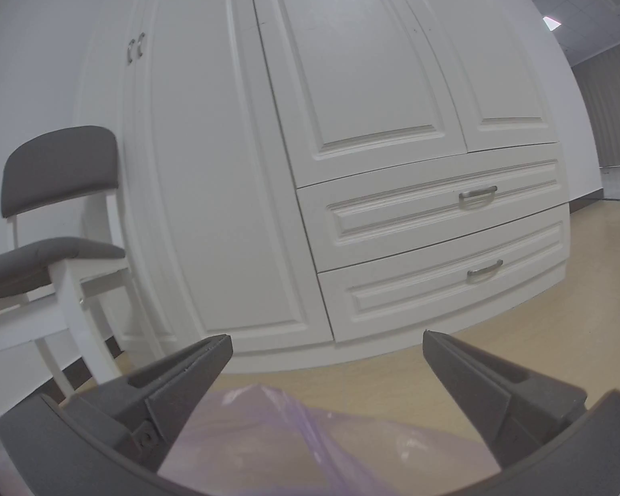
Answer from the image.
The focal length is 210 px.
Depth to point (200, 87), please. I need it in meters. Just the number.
0.384
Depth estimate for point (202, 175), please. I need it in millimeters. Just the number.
427
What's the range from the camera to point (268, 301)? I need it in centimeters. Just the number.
47.3
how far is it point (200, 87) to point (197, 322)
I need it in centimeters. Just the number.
59.3
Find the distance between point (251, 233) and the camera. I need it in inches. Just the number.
17.4
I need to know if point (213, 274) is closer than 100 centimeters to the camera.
Yep.
